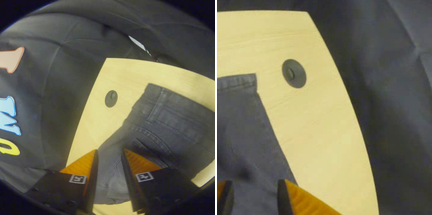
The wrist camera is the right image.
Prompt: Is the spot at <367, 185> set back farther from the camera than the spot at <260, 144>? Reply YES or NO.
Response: YES

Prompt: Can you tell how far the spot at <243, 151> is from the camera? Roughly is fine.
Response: I'd estimate 24 cm.

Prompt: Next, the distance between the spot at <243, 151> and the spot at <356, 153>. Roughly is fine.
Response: I'd say 30 cm.

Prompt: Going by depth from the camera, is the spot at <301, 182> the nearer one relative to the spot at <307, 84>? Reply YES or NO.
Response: YES

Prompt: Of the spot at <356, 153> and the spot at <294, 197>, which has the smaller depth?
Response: the spot at <294, 197>

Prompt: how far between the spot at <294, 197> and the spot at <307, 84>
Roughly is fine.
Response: Best guess: 29 cm.

